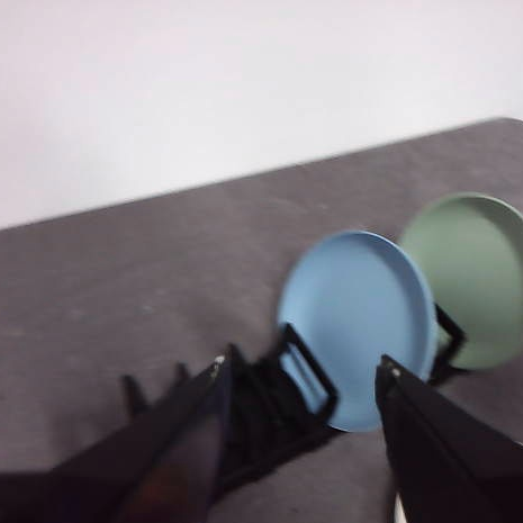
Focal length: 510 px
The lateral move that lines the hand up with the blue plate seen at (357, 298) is 0.055 m right.
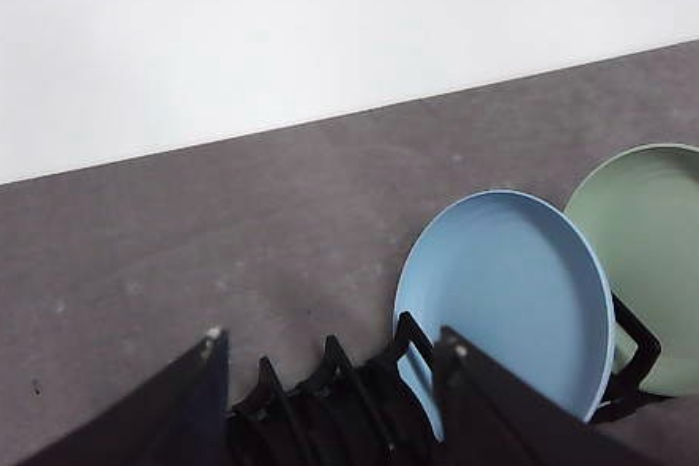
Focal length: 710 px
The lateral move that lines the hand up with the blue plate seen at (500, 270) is 0.129 m right.
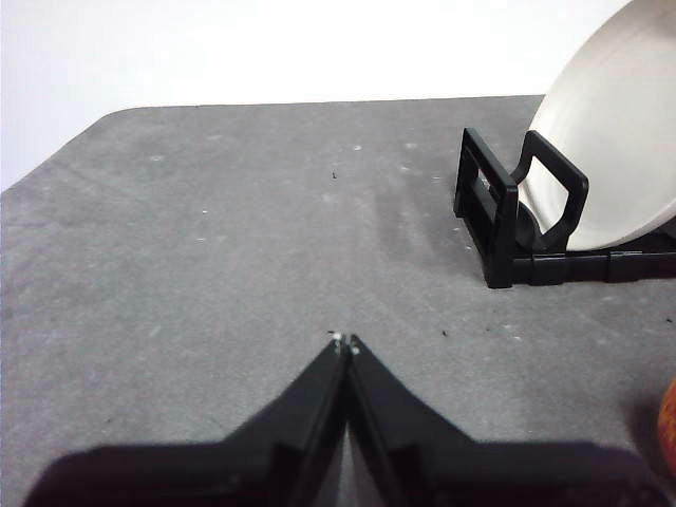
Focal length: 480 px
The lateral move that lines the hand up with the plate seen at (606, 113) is 0.209 m right.
